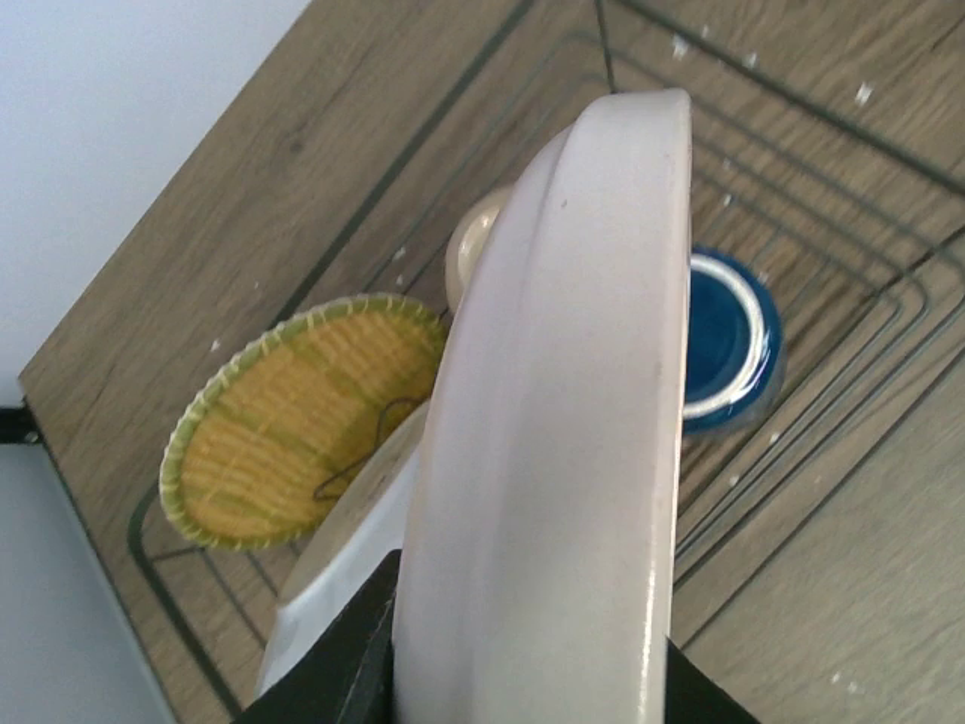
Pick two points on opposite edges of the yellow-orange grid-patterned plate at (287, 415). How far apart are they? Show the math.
Actual span: about 16.6 cm
Opposite edges: (190, 538), (398, 296)
Span in the image = sqrt((398 - 190)^2 + (538 - 296)^2) = 319 px
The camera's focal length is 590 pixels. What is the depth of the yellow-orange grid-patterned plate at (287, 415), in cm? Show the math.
Distance = focal length * actual span / span in the image = 590 * 16.6 / 319 = 30.7 cm
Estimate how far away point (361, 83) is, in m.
0.469
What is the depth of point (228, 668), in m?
0.454
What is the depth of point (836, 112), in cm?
33.5
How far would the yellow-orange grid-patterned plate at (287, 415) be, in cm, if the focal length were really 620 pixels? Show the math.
Distance = focal length * actual span / span in the image = 620 * 16.6 / 319 = 32.3 cm
